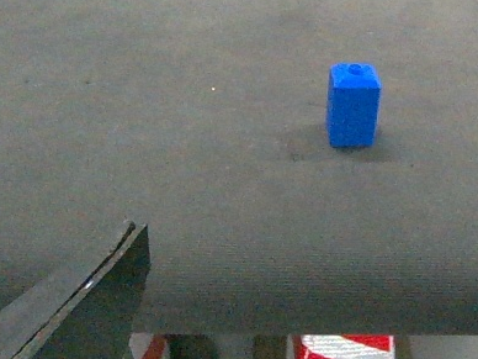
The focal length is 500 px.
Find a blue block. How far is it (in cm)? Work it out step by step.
Location: (355, 83)
Opposite edges: (350, 146), (356, 63)
Apparent size = √((356 - 350)² + (146 - 63)²) = 83 px
Actual size ≈ 8.3 cm
Depth = focal length × actual size / apparent size = 500 × 8.3 / 83 = 50.0 cm
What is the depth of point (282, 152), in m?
0.49
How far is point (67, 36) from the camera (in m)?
0.72
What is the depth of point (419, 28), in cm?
81.5
